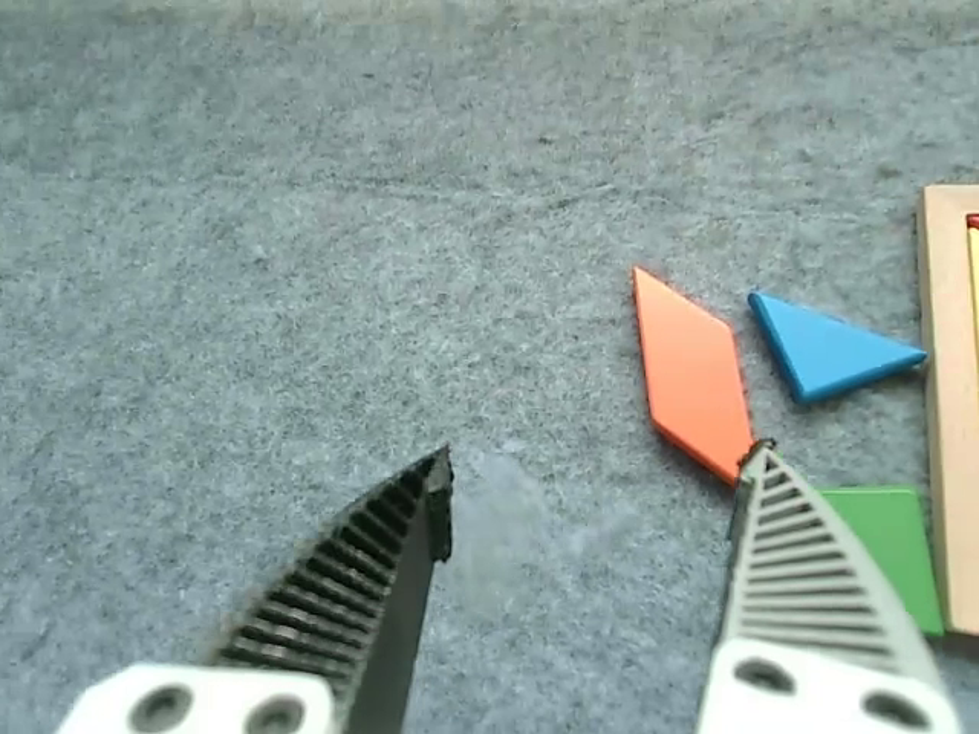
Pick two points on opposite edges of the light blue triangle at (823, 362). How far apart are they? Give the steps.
True size ≈ 2.4 cm
Edge pixels: (810, 402), (839, 320)
Size in pixels = √((839 − 810)² + (402 − 320)²) = 87 px
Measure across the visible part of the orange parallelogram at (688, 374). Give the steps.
True size ≈ 2.5 cm
Edge pixels: (646, 382), (738, 366)
Size in pixels = √((738 − 646)² + (382 − 366)²) = 93 px
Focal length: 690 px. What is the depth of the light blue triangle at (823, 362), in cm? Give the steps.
Distance from the camera = focal length × true size ÷ size in pixels = 690 × 2.4 ÷ 87 = 19.0 cm
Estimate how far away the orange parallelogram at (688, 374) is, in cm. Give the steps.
Distance from the camera = focal length × true size ÷ size in pixels = 690 × 2.5 ÷ 93 = 18.5 cm
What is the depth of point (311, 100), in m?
0.271
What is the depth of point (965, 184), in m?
0.202
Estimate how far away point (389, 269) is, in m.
0.236
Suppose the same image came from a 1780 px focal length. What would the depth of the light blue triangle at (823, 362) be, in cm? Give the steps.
Distance from the camera = focal length × true size ÷ size in pixels = 1780 × 2.4 ÷ 87 = 49.1 cm
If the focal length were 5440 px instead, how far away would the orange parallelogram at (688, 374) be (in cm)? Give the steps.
Distance from the camera = focal length × true size ÷ size in pixels = 5440 × 2.5 ÷ 93 = 146.2 cm
